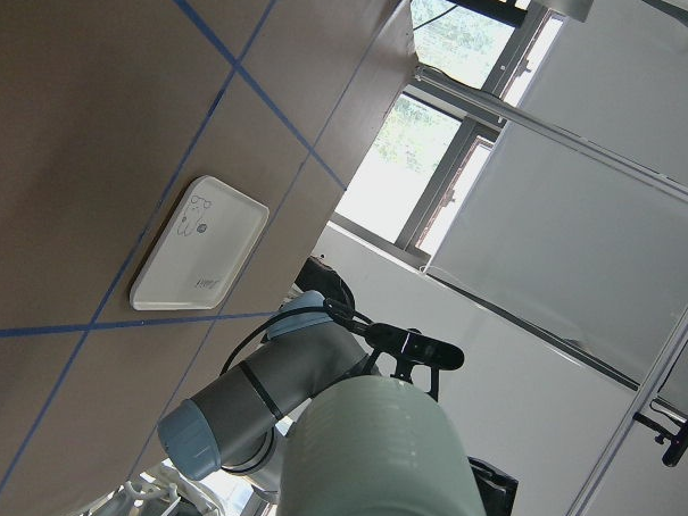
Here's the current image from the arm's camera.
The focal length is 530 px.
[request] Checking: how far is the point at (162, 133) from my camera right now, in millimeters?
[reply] 627 millimeters
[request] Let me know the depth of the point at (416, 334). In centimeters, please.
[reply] 48.7 centimeters
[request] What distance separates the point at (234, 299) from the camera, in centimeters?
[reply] 112.5 centimeters
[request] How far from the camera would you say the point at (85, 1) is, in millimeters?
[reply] 445 millimeters
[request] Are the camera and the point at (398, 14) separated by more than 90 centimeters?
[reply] yes
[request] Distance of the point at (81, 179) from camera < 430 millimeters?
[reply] no
